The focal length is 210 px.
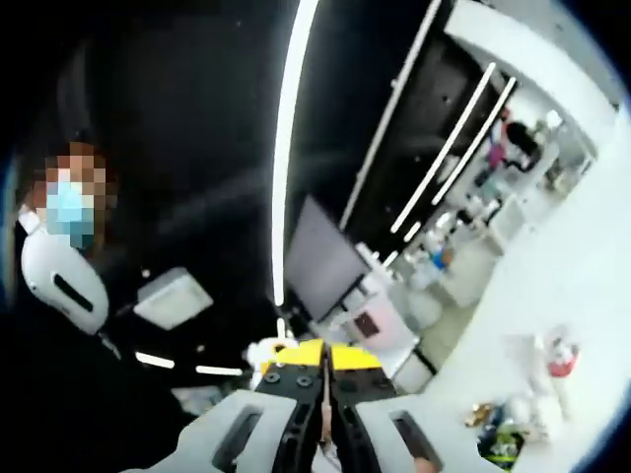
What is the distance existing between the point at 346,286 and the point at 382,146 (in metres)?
2.922

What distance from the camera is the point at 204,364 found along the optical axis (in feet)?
13.882

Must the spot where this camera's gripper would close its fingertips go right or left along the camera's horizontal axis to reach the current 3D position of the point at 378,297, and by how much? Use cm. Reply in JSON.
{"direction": "right", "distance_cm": 17.7}

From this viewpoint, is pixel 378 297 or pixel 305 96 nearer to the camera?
pixel 378 297

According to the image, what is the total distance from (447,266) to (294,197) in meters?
2.429

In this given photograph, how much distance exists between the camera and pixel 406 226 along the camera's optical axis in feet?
17.405

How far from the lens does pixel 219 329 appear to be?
3835 millimetres

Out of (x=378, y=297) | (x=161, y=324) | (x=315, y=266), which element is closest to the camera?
(x=378, y=297)

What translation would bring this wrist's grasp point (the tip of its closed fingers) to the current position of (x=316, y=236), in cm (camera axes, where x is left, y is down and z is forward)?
(5.3, -9.8, 66.1)

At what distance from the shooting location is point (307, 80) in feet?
5.575

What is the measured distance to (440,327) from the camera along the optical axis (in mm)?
2815

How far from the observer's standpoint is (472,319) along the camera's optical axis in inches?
26.57

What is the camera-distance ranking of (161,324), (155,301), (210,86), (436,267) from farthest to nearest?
(436,267), (161,324), (155,301), (210,86)

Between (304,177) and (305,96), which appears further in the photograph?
(304,177)

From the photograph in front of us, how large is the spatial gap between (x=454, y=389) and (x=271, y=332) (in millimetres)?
5350

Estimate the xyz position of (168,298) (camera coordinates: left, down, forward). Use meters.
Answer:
(1.927, 0.612, 1.931)

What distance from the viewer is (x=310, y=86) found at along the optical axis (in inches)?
70.14

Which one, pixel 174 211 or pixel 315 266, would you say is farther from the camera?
pixel 174 211

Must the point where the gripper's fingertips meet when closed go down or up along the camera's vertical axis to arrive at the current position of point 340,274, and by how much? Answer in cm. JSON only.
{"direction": "down", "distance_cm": 4.1}

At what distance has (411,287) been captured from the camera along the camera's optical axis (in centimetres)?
341.7

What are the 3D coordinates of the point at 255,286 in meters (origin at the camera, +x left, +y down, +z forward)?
(1.354, 0.732, 3.728)

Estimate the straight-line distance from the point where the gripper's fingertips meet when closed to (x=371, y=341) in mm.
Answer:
846

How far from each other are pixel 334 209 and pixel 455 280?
7.775 ft

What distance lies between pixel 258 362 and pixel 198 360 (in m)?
5.656

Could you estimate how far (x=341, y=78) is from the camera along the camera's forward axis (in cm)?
187.3

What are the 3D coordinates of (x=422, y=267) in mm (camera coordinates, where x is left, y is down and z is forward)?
(-1514, 325, 3116)

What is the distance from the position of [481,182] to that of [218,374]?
831.1 centimetres
